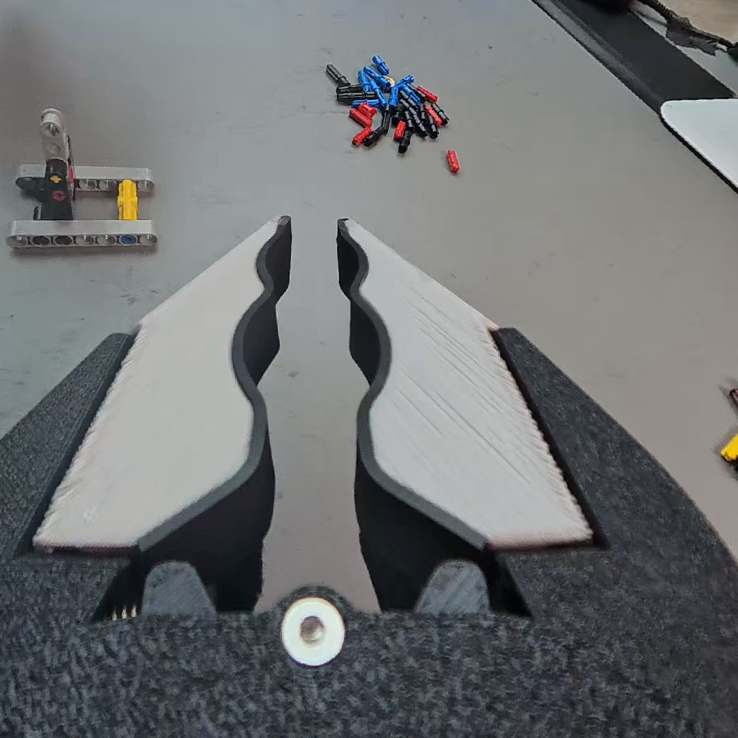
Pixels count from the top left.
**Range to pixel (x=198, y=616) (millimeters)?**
Approximately 56 mm.

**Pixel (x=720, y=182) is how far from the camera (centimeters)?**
Somewhere near 36.4 cm.

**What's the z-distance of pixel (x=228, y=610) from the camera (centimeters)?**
Pixel (x=228, y=610) sits about 16.3 cm away.

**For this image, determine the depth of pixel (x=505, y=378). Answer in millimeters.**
The camera is 90 mm from pixel (x=505, y=378).

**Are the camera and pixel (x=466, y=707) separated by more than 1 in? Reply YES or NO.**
YES

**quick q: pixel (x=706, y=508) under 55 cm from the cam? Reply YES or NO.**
YES

